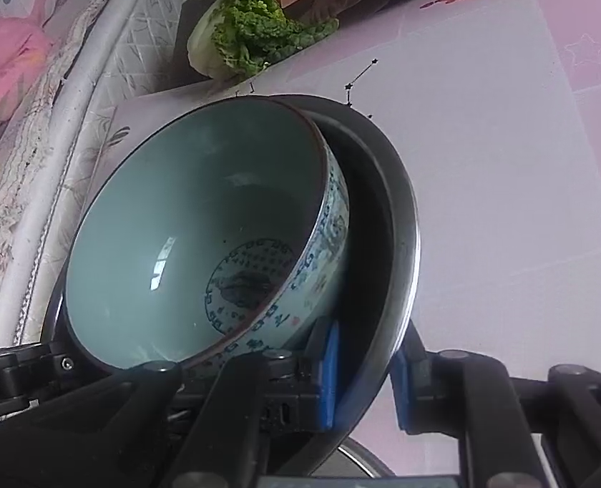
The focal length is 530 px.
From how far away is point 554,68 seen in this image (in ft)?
0.910

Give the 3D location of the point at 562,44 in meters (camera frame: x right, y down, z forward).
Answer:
(0.158, -0.121, 0.281)

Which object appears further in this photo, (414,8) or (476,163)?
(414,8)

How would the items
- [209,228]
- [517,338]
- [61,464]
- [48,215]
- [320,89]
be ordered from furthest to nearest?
1. [48,215]
2. [320,89]
3. [517,338]
4. [209,228]
5. [61,464]

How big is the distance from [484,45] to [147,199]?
23.9 centimetres

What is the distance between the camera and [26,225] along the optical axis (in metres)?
0.563

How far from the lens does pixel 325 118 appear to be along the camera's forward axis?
0.170m

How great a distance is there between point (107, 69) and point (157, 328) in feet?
2.234

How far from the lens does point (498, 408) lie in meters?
0.075

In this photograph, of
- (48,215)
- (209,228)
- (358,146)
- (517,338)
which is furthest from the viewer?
(48,215)

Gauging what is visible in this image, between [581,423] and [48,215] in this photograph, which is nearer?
[581,423]

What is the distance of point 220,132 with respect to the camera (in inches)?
7.48

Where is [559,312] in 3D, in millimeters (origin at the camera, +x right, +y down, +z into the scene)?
(116, 33, 220)

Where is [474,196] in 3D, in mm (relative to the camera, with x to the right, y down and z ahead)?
(92, -25, 274)

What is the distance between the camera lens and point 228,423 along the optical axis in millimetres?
74

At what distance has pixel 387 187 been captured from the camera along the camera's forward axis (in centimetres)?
14.4

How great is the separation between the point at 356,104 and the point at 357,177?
21.4 centimetres

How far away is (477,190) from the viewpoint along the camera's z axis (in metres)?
0.274

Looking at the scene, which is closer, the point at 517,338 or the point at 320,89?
the point at 517,338

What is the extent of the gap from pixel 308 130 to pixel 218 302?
7.7 cm

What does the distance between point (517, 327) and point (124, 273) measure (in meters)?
0.171

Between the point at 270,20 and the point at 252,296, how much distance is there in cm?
37.5

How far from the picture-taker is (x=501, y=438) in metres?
0.066
